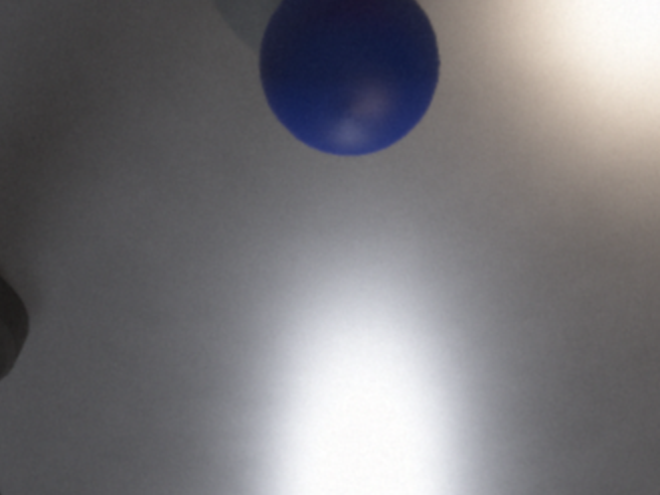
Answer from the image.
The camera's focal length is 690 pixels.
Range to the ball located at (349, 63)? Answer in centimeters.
around 18.0 cm
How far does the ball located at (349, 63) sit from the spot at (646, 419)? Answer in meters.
around 0.295 m
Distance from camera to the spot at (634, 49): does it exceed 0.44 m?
no
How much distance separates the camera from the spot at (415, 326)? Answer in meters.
around 0.330 m
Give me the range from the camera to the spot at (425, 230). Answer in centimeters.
around 28.8 cm
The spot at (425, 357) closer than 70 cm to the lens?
yes
